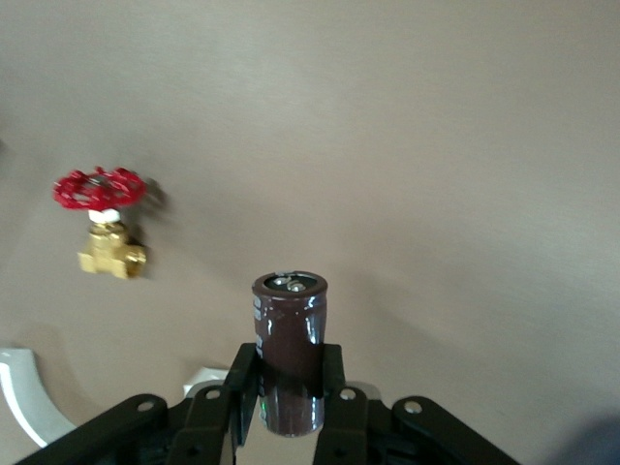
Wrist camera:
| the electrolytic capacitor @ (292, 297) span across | 0.025 m. |
